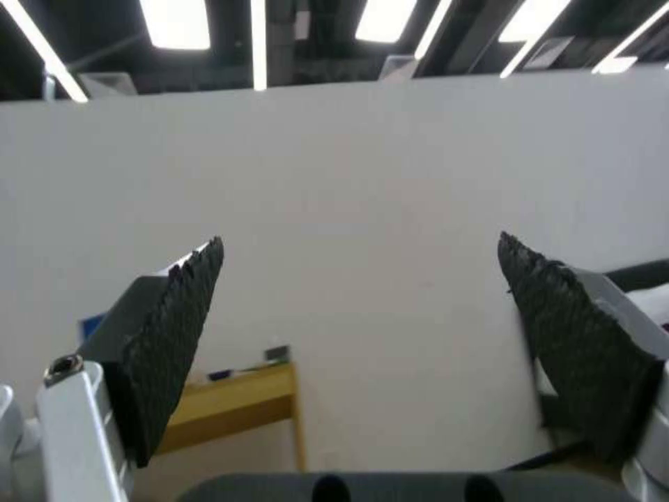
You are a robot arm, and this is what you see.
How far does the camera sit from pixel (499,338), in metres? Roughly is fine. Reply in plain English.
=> Looking through the camera, pixel (499,338) is about 2.19 m away.
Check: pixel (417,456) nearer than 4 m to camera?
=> Yep
